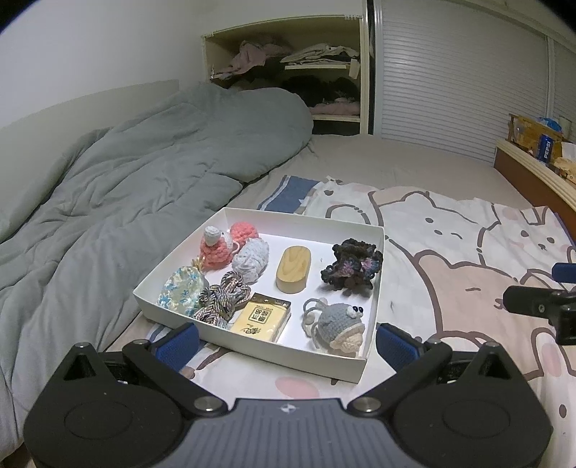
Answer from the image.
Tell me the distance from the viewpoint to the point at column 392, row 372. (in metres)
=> 0.283
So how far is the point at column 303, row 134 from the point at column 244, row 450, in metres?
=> 1.131
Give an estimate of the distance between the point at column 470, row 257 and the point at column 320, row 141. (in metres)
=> 0.851
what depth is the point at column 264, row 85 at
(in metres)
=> 1.156
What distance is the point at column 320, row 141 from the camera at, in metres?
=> 1.075
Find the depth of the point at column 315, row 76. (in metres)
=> 1.278
